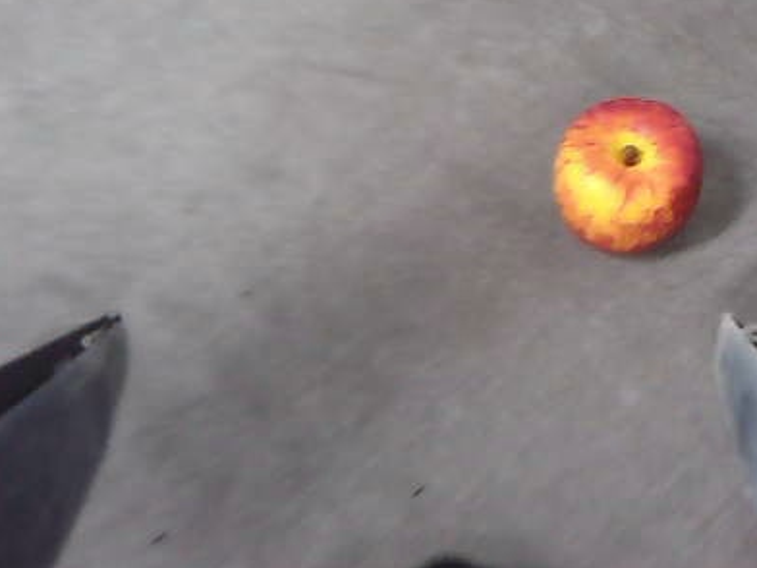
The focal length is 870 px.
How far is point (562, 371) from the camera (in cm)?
40.8
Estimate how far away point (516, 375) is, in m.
0.411
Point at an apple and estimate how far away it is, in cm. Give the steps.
Location: (628, 165)
Opposite edges: (628, 97), (628, 252)
Span in pixels = 252 − 97 = 155 px
True span ≈ 7.3 cm
Distance = focal length × true span / span in pixels = 870 × 7.3 / 155 = 41.0 cm
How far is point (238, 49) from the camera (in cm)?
57.5
